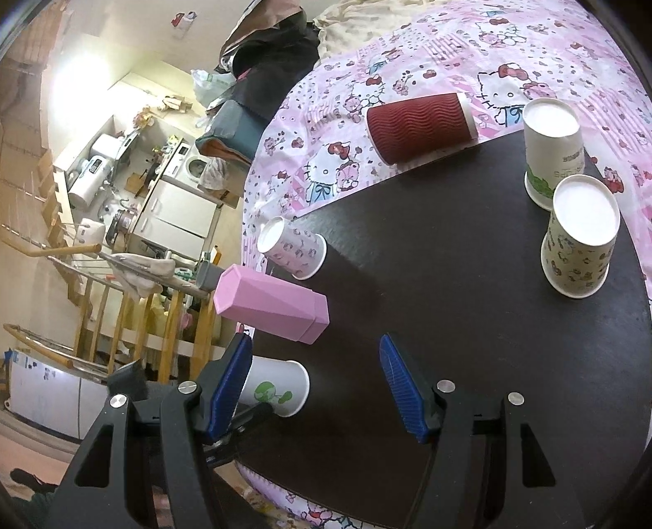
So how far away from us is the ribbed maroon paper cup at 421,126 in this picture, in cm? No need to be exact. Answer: 24 cm.
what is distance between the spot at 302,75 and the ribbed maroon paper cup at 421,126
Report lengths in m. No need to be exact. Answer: 0.91 m.
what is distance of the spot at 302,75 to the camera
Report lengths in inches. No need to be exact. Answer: 34 in.
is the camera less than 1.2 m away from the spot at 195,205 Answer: No.
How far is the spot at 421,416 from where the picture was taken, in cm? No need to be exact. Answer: 6 cm.
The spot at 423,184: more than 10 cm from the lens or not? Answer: Yes.
